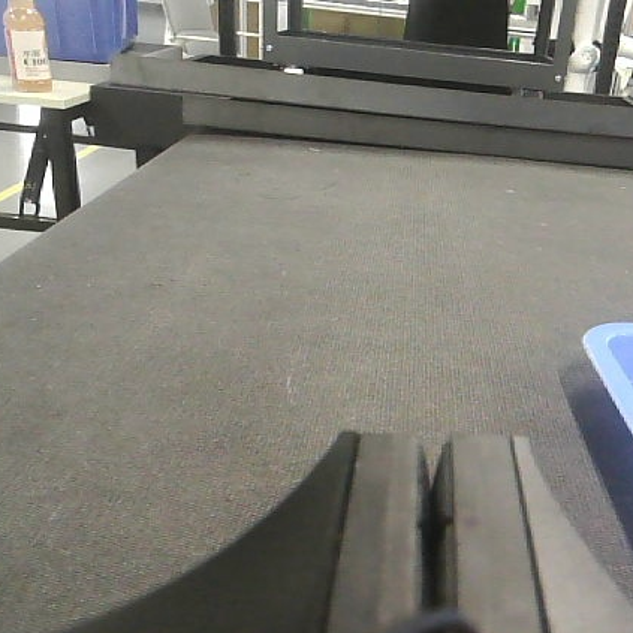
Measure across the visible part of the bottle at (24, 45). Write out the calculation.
Physical size ≈ 6.2 cm
Endpoints: (8, 48), (45, 43)
Size in the image = √((45 - 8)² + (48 - 43)²) = 37 px
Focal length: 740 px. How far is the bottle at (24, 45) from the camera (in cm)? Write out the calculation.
Distance from the camera = focal length · physical size / size in the image = 740 · 6.2 / 37 = 124.0 cm
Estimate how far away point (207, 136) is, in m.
0.926
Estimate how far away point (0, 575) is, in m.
0.265
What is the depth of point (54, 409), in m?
0.366
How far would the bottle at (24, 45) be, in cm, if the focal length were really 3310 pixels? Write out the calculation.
Distance from the camera = focal length · physical size / size in the image = 3310 · 6.2 / 37 = 554.6 cm
